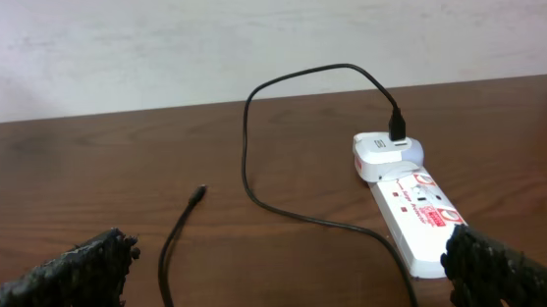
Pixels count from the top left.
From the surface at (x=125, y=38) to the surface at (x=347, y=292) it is 531 mm.
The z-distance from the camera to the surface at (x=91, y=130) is 573 mm.
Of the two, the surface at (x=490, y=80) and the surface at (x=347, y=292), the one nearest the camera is the surface at (x=347, y=292).
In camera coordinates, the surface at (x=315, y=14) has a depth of 534 mm.
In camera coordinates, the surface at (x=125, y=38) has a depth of 550 mm.
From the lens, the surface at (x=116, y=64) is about 574 mm away.
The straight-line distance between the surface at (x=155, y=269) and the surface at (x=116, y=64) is 417 mm.
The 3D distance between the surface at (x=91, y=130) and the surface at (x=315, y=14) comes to 445 mm.
